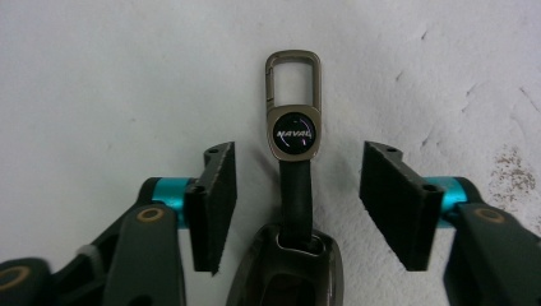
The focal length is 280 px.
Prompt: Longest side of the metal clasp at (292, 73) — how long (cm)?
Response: about 4.3 centimetres

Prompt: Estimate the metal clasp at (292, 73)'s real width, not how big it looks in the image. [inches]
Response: about 0.8 inches

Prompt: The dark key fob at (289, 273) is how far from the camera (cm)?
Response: about 9.2 centimetres

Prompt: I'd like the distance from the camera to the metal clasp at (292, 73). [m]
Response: about 0.110 metres

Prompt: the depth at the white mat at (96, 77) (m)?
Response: about 0.113 metres

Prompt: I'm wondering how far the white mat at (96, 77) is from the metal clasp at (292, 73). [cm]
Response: about 8.1 centimetres

